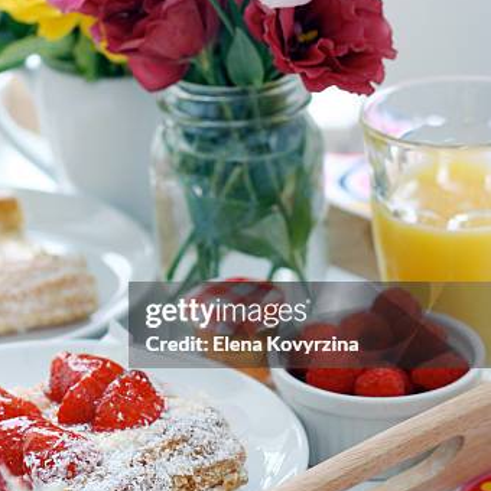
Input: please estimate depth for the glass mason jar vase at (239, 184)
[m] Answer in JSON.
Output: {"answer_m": 0.966}
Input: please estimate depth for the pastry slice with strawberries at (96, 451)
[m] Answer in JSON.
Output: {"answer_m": 0.813}
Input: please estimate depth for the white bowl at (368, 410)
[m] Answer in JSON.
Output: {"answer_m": 0.844}
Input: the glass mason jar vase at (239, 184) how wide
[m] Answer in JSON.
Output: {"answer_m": 0.091}
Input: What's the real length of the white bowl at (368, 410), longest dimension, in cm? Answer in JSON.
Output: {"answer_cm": 8.1}
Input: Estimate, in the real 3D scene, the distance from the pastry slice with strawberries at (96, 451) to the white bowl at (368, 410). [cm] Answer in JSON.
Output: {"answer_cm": 11.7}
